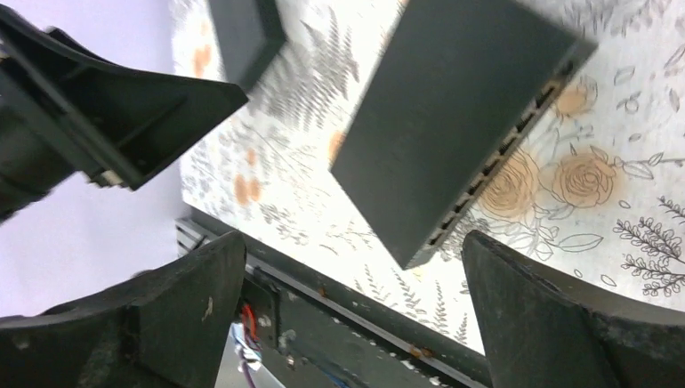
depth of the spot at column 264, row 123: 426 mm
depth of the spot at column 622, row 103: 163 mm
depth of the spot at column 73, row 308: 80 mm
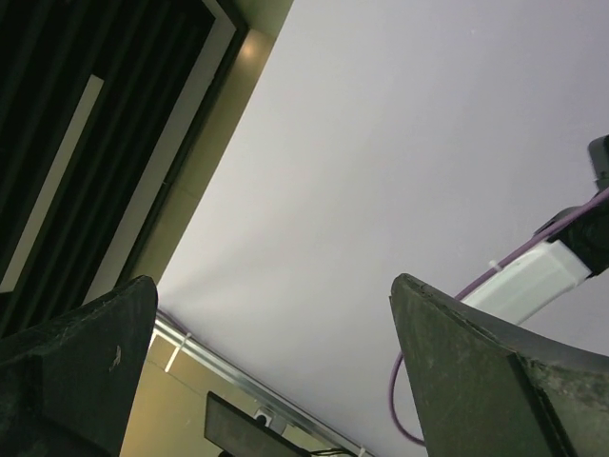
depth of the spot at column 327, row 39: 832 mm
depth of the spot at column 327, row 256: 836 mm
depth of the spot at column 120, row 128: 2288 mm
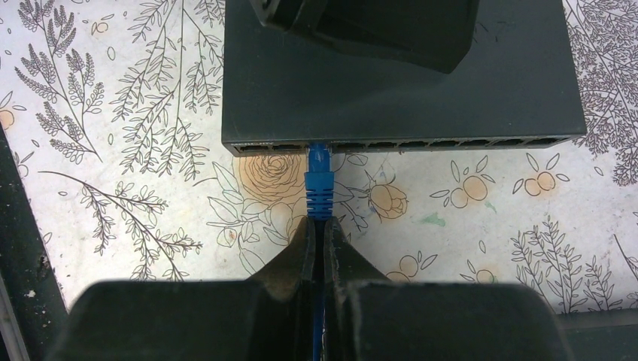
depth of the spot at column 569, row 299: 151 mm
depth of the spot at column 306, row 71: 139 mm
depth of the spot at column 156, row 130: 161 mm
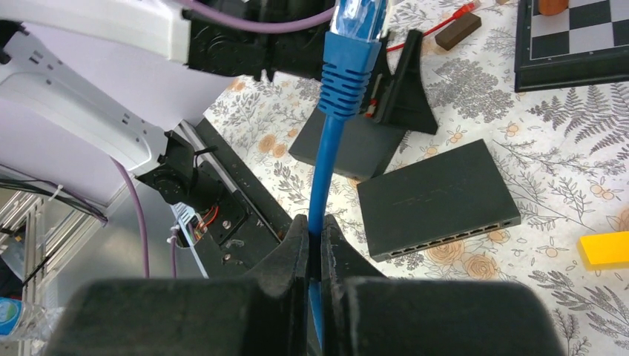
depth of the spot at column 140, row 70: 681 mm
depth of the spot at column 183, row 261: 550 mm
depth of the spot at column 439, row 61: 476 mm
